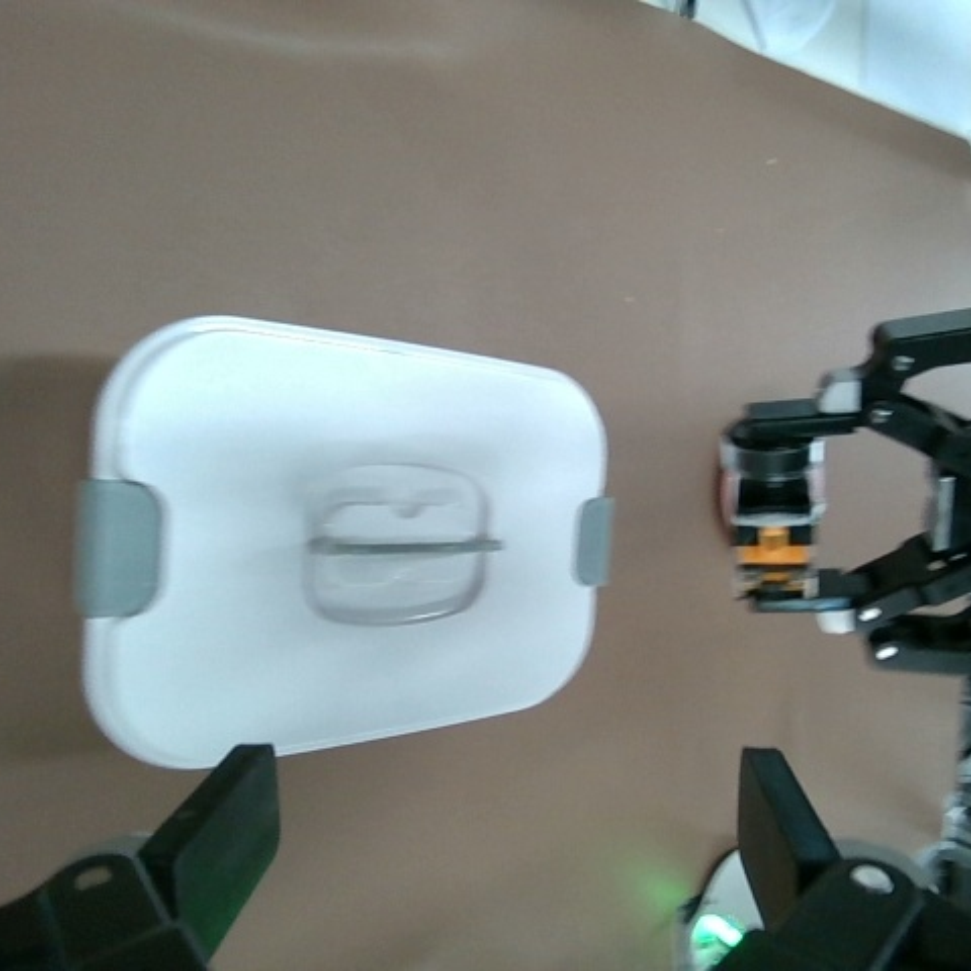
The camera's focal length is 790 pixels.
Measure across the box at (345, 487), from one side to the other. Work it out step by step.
Real size ≈ 24.0 cm
Opposite edges: (334, 748), (352, 335)
Apparent size = √((352 − 334)² + (748 − 335)²) = 413 px
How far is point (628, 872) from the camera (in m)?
0.862
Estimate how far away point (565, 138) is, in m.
0.719
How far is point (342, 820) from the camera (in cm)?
63.1
